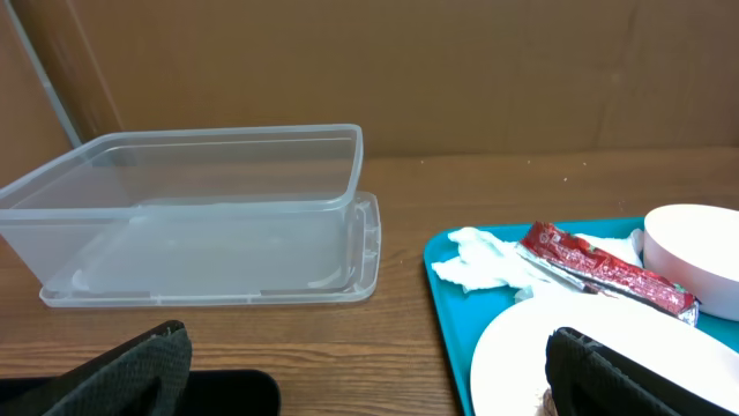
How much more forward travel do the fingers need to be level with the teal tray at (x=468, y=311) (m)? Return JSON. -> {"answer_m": 0.174}
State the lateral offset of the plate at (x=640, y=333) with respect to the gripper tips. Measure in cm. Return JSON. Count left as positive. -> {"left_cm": -19.5}
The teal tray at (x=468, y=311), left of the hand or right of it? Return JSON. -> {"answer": "right"}
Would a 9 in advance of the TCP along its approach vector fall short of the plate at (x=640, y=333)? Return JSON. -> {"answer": false}
